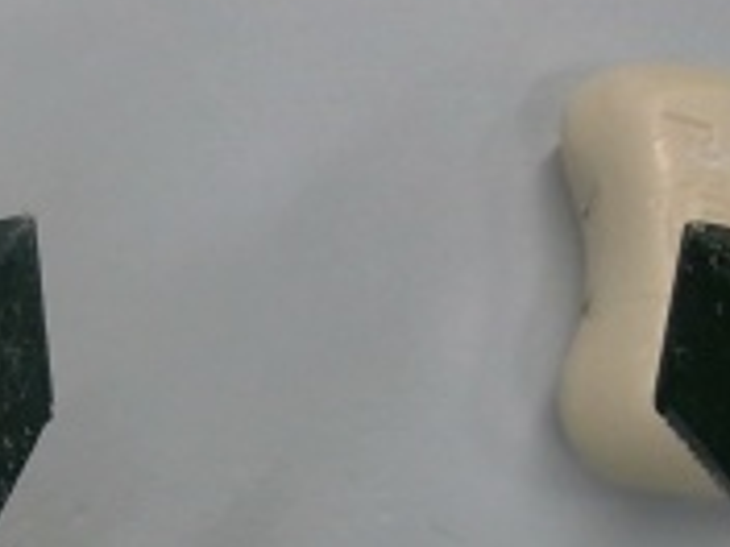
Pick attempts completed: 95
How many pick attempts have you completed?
I have completed 95 pick attempts.
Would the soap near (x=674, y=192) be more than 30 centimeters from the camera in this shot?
no
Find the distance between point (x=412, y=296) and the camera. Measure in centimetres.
20.2 centimeters
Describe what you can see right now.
A cream, soap-like bar with a narrowed middle lies on a plain grey surface, partly behind the right one of my two dark gripper fingers.
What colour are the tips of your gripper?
My gripper tips are black.
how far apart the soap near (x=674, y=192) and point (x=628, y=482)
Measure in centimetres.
5.7 centimeters
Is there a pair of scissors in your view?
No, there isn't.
